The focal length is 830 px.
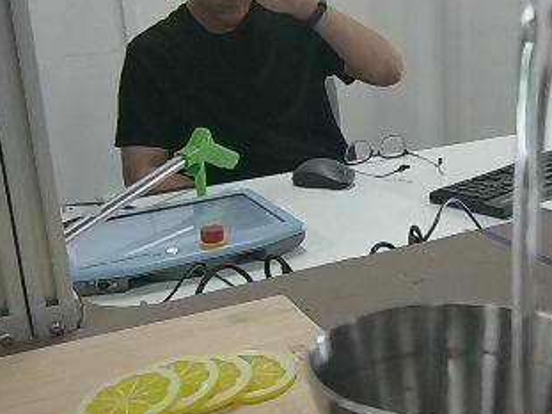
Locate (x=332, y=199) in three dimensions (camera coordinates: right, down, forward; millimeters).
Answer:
(87, -11, 1264)

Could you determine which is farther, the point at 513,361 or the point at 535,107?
the point at 535,107

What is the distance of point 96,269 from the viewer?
0.969 m

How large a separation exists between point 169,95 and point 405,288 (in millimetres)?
1131

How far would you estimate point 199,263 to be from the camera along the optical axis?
99.0 cm

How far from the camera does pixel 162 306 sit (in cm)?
64.6

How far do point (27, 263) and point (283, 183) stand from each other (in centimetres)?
81.3

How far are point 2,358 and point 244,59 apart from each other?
1.205 meters

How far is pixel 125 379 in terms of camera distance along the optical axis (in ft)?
1.607

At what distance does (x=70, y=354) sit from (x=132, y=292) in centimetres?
41.5

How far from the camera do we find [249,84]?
169.5 centimetres

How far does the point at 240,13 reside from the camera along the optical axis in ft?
5.365

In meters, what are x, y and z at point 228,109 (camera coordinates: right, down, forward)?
(-0.094, -0.197, 1.699)

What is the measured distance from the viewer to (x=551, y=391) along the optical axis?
0.448ft

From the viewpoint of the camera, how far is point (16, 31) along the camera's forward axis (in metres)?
0.552

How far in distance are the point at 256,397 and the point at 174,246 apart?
571mm

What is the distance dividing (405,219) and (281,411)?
0.723 meters

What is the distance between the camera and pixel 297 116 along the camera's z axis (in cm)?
172.4

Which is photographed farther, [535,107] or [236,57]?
[236,57]

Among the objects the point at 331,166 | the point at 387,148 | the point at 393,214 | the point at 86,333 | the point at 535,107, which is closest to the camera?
the point at 535,107

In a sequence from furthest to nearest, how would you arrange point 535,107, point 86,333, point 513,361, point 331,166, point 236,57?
point 236,57 > point 331,166 > point 86,333 > point 535,107 > point 513,361

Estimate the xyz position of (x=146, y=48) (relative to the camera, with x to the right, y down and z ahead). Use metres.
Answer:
(-0.257, -0.318, 1.718)

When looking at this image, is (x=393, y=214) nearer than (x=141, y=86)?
Yes
